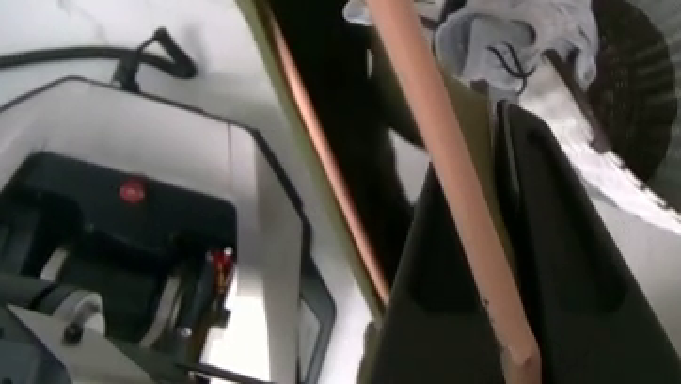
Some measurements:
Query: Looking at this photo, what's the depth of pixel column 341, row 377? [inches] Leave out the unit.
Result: 43.1
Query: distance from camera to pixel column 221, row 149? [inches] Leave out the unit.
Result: 33.0
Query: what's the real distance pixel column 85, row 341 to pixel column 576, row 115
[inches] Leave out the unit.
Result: 20.6
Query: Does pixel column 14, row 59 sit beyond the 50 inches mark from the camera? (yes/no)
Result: no
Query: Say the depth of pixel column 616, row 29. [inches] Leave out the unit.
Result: 38.7
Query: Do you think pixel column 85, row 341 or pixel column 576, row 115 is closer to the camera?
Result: pixel column 85, row 341
